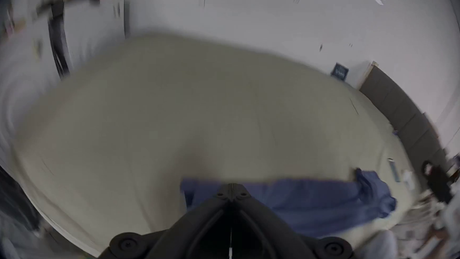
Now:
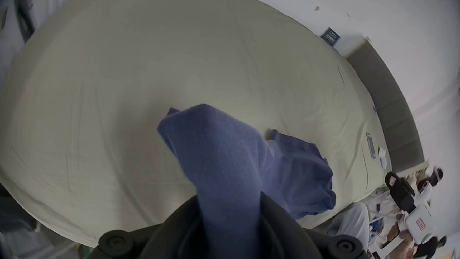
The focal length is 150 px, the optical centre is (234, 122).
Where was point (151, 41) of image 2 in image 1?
[176, 89]
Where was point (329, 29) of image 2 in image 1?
[336, 64]
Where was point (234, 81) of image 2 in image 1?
[250, 123]
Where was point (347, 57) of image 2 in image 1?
[359, 87]
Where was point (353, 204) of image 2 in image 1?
[378, 232]
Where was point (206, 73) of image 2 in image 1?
[225, 117]
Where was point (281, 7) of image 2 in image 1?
[290, 52]
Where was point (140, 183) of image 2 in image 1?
[160, 208]
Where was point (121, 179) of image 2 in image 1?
[142, 203]
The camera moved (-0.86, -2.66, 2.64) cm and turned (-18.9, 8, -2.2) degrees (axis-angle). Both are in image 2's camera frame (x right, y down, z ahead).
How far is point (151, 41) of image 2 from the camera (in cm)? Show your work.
In image 1: (176, 89)
Lens distortion: too large to triangulate
Depth by eye ≈ 29.6 cm
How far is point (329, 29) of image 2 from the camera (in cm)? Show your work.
In image 1: (336, 64)
Lens distortion: too large to triangulate
Depth by eye ≈ 94.4 cm
